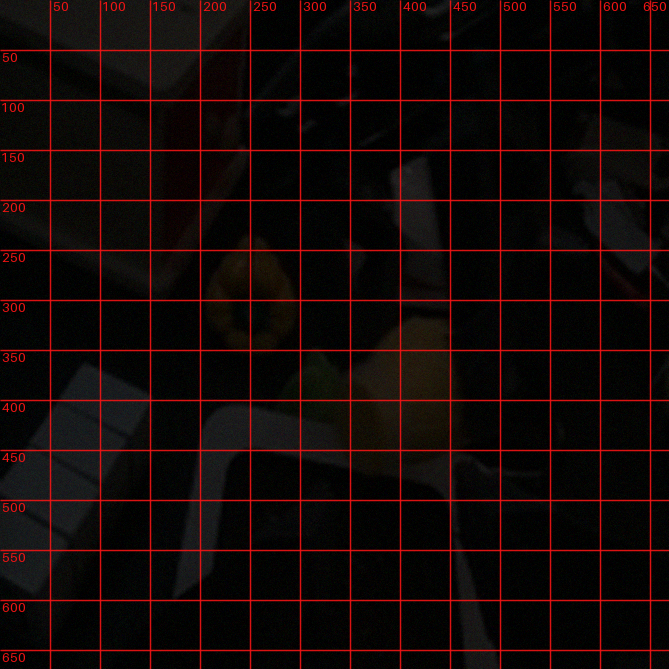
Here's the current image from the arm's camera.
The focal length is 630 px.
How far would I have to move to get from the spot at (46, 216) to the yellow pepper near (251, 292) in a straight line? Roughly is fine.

14 cm

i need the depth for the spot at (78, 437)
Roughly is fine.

29 cm

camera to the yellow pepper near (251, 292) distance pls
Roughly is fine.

38 cm

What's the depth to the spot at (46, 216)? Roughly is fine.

42 cm

